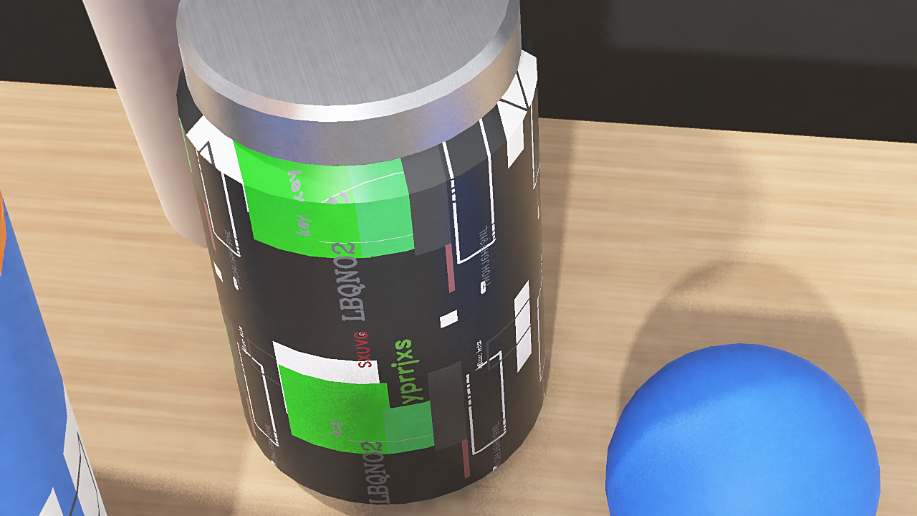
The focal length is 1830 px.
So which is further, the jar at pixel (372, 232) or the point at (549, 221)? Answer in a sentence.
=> The point at (549, 221) is deeper.
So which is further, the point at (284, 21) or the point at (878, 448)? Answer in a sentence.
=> The point at (878, 448) is deeper.
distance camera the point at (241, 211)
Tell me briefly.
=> Estimated at 354 mm.
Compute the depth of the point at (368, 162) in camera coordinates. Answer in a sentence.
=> It's roughly 338 mm from the lens.
